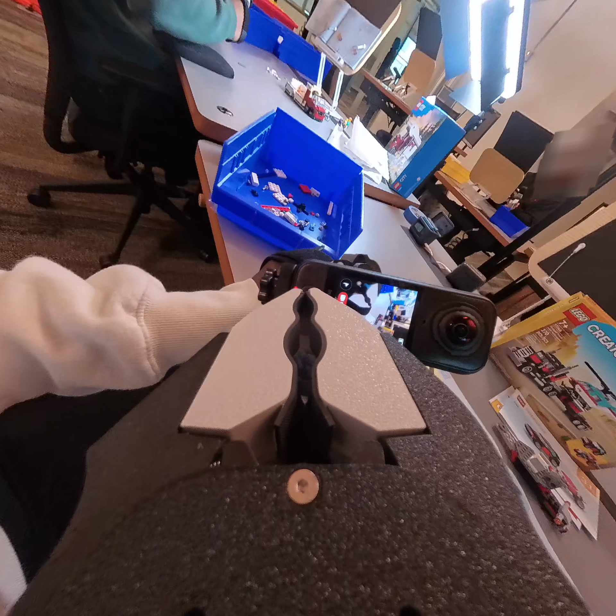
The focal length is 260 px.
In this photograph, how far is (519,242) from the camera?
56.81 inches

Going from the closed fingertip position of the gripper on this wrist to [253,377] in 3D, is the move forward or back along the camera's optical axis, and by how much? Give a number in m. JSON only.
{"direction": "back", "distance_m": 0.067}

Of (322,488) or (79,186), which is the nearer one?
(322,488)

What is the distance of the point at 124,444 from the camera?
6.0cm

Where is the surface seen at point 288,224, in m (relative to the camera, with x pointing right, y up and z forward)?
(-0.028, 0.121, 0.376)

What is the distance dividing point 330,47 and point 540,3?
211.00 inches

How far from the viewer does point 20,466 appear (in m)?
0.247

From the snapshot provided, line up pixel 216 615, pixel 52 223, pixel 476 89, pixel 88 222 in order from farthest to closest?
pixel 88 222 → pixel 52 223 → pixel 476 89 → pixel 216 615

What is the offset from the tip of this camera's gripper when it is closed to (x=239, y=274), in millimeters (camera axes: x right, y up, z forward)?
(-89, 37, 200)

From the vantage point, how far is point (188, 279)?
115.6 cm

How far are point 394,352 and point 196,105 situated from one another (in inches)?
24.61

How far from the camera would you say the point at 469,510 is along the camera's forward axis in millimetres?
47

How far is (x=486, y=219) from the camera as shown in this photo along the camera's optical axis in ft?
5.583

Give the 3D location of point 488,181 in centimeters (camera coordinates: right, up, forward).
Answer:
(124.8, 87.5, 178.7)

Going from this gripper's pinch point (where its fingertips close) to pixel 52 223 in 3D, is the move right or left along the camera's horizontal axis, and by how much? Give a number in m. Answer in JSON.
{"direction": "left", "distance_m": 0.986}

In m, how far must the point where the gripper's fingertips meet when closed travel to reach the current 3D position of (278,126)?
0.530

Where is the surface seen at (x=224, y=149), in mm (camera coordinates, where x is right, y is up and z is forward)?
(-106, 200, 326)

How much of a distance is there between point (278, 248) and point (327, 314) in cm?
33.4

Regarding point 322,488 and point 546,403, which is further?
point 546,403

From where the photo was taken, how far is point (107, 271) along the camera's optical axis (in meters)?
0.175

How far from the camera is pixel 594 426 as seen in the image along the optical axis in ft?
1.478

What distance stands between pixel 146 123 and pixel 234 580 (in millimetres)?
988

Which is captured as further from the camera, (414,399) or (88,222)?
(88,222)

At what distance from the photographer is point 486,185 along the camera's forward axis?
181.2 cm

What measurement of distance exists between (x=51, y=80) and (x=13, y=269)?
2.868ft

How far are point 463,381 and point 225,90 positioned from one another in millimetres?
827

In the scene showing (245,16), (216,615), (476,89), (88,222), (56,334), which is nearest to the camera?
(216,615)
